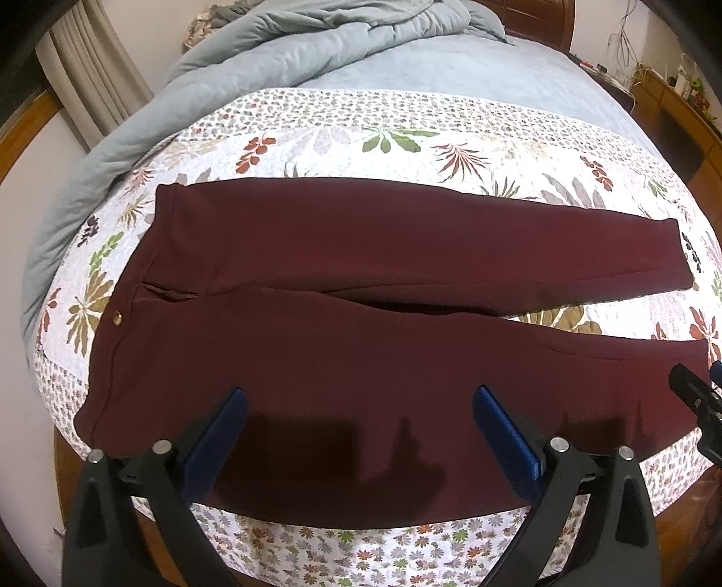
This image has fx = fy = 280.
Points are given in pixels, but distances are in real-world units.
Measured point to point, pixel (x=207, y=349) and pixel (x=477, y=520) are 279 millimeters apart.
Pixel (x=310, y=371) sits 204 millimeters from the camera.
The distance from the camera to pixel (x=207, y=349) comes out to 215 millimeters.
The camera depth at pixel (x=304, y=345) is 211 millimeters.
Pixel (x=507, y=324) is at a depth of 218 millimeters.
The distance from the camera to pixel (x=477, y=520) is 168 millimeters.
